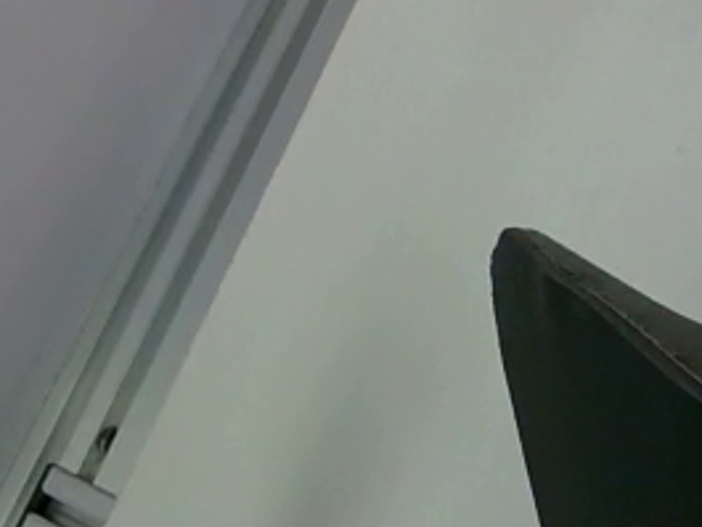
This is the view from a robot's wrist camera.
Q1. If I'm looking through this camera, how far away is the metal rail near (263,125) in cm?
A1. 43.0 cm.

Q2. Estimate how far from the lens pixel (147,154) is. Give it in cm.
A2. 43.7 cm.

Q3. Check whether the distance from the camera to pixel (668,316) is below 20 cm.
A3. Yes.

Q4. i need the depth for pixel (491,144)
Give it in cm.
A4. 37.7 cm.

Q5. Now find how far the metal rail near (263,125) is from pixel (539,197). Give it in cm.
A5. 12.4 cm.

Q6. Camera-to-pixel (340,237) range in cm?
A6. 38.0 cm.

Q7. Could you estimate how far pixel (62,475) is from the camera in cm?
A7. 38.9 cm.

Q8. Is the separation between pixel (539,197) and the camera under 70 cm?
A8. Yes.

